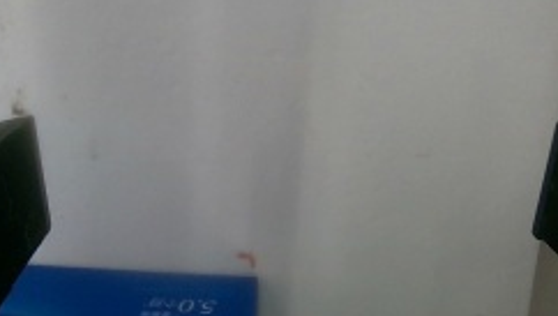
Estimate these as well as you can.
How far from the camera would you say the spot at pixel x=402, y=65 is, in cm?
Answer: It's 22.9 centimeters away.
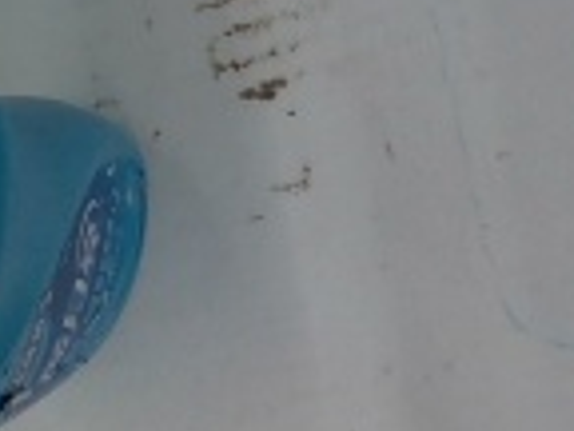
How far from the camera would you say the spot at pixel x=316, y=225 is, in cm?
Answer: It's 30.4 centimeters away.
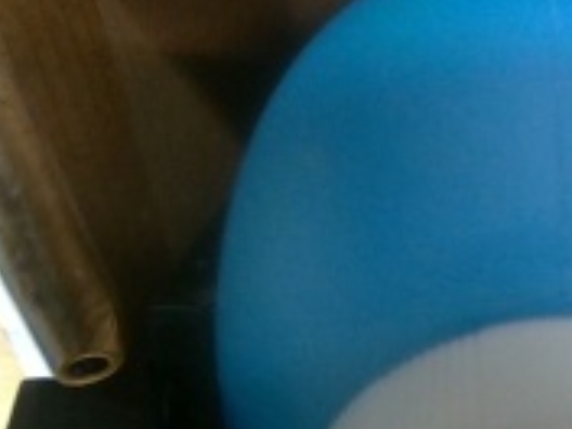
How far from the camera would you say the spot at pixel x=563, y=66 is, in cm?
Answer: It's 6.6 centimeters away.
